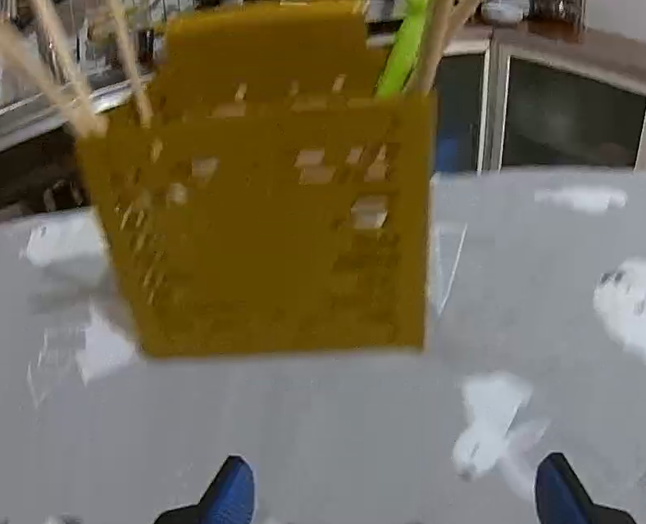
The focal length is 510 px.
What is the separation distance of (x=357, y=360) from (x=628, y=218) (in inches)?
9.95

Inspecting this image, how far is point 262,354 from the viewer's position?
26.0 centimetres

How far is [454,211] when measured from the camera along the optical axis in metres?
0.358

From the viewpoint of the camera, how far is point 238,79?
257 mm

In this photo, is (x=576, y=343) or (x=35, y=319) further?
(x=35, y=319)

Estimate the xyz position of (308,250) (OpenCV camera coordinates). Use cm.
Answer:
(-0.6, -0.5, 22.6)

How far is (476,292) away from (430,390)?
0.263 feet

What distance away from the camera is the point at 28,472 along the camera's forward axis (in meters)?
0.204

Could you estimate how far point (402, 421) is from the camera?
0.215 meters

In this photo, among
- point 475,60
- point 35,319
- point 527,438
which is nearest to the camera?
point 527,438

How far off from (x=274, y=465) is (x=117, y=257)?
12.1cm

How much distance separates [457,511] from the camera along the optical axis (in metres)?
0.174

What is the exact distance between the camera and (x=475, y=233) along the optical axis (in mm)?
334

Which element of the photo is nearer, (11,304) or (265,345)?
(265,345)

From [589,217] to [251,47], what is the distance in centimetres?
26.7

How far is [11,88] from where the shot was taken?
46.64 inches

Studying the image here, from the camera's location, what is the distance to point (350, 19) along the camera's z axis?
239 millimetres

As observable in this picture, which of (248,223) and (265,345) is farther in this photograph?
(265,345)

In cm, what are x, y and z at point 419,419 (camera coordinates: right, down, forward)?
(4.2, 7.0, 21.5)

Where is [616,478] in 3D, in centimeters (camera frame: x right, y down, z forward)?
(12.2, 9.0, 17.2)

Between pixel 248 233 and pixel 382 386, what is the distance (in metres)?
0.095

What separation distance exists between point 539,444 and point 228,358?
0.161 meters

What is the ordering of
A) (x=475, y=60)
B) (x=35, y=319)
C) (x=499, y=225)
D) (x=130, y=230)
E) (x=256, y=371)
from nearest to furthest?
(x=130, y=230) → (x=256, y=371) → (x=35, y=319) → (x=499, y=225) → (x=475, y=60)
